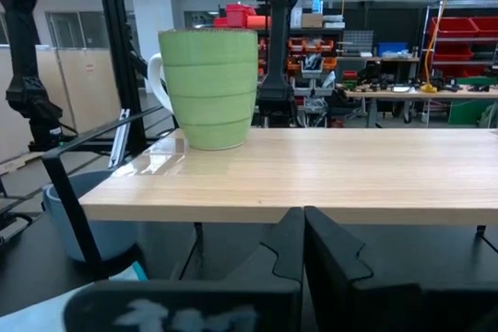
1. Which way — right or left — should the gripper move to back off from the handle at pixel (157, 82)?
right
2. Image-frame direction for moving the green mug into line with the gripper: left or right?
right
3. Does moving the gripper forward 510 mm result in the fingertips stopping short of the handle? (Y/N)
N
